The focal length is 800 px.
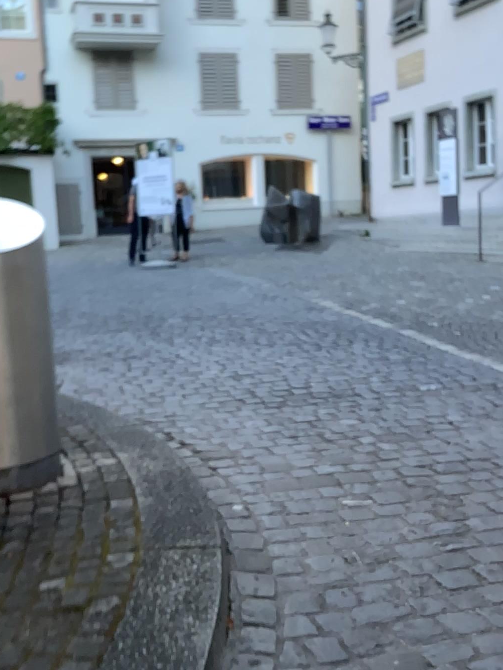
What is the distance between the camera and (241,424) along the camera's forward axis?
448 cm

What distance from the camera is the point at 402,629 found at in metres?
2.41

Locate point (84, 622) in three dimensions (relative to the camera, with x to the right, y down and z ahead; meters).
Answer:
(-0.46, 0.80, 2.28)

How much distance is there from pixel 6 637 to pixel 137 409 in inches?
98.4

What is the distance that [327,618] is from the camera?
2455mm

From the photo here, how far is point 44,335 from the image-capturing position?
328cm

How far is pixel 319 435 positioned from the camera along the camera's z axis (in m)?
4.28

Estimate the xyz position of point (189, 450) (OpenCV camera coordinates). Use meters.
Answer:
(-0.31, 0.57, 3.98)

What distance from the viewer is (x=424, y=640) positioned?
236 cm

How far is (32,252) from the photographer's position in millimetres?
3225

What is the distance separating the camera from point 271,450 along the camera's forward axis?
159 inches

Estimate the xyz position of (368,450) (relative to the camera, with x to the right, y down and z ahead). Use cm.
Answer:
(58, 57, 403)

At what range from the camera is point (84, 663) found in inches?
81.7

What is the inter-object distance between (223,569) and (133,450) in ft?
4.41
